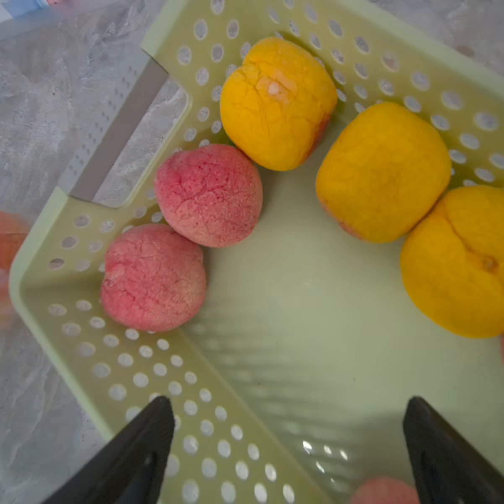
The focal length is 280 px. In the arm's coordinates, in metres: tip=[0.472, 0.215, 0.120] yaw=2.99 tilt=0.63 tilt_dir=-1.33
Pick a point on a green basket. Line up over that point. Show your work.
Green basket: pixel (80, 349)
Where the gripper would land: (333, 347)
Gap right in the image: about -0.134 m
Gap up in the image: about 0.005 m
Image right, in the arm's axes = (cos(yaw), sin(yaw)) = (cos(2.99), sin(2.99)) = (-0.989, 0.151)
Image up, in the arm's axes = (-sin(yaw), cos(yaw)) = (-0.151, -0.989)
Move = gap right * image right + gap up * image up = -0.134 * (-0.989, 0.151) + 0.005 * (-0.151, -0.989) = (0.132, -0.025) m
Target = tip + move = (0.472, 0.215) + (0.132, -0.025) = (0.604, 0.190) m
Length of the move = sqrt(0.132^2 + (-0.025)^2) = 0.134 m
Lined up before the move (within 0.02 m)? 0.134 >= 0.02, so no
